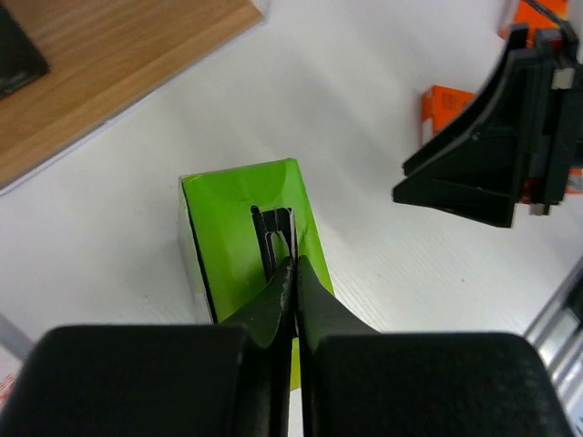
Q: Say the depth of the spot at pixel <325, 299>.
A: 97 mm.
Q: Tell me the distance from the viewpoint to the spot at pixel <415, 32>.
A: 418 mm.
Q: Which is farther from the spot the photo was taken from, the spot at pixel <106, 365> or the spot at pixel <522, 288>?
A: The spot at pixel <522, 288>.
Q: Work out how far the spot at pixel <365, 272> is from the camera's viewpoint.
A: 354 mm.
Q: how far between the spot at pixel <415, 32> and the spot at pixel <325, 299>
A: 425 mm.
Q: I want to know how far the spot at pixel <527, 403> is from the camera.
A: 30 mm.
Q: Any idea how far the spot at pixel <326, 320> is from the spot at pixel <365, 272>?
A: 280 mm.
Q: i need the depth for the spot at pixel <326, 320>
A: 82 mm.
